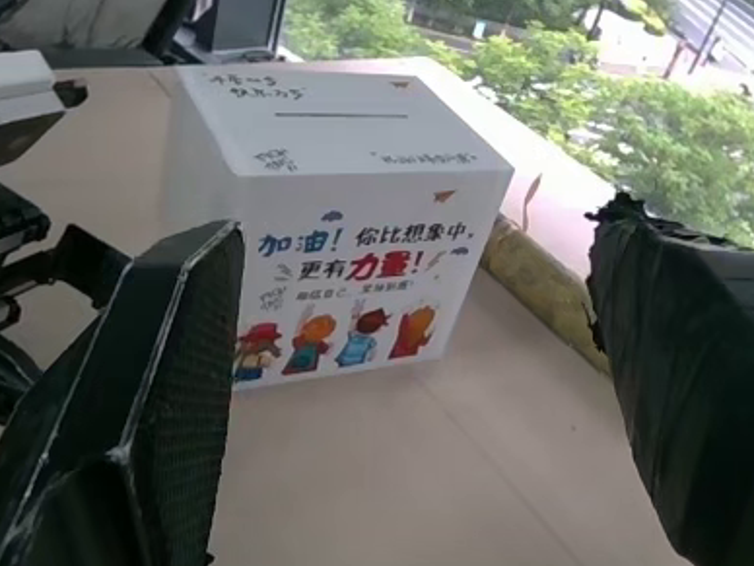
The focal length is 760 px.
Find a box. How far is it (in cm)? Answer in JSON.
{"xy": [362, 191], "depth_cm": 45.3}
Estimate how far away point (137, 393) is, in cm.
6.4
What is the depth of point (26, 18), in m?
1.198
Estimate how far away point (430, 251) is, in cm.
49.2
